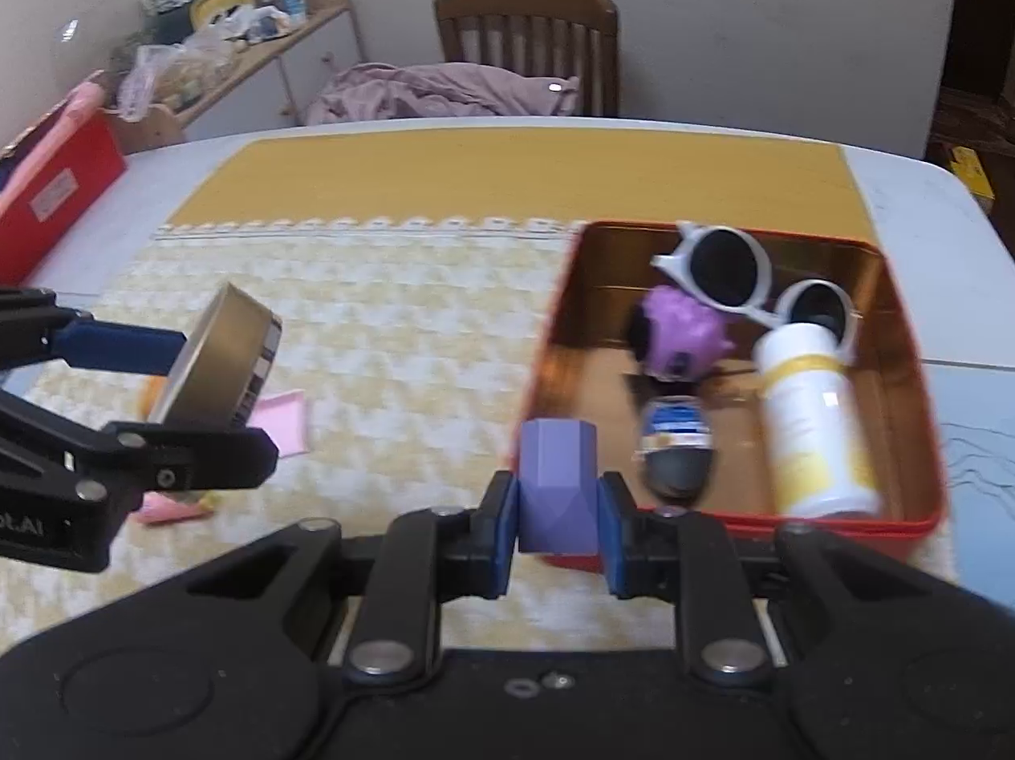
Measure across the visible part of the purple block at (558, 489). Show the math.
True size: about 3.3 cm
Endpoints: (558, 418), (558, 553)
Size in pixels = 553 - 418 = 135 px
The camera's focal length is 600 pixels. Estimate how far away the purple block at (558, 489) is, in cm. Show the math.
Depth = focal length * true size / size in pixels = 600 * 3.3 / 135 = 14.7 cm
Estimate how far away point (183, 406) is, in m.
0.14
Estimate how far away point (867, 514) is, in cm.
21.9
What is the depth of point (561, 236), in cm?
43.9
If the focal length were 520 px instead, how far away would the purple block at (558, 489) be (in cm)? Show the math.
Depth = focal length * true size / size in pixels = 520 * 3.3 / 135 = 12.7 cm
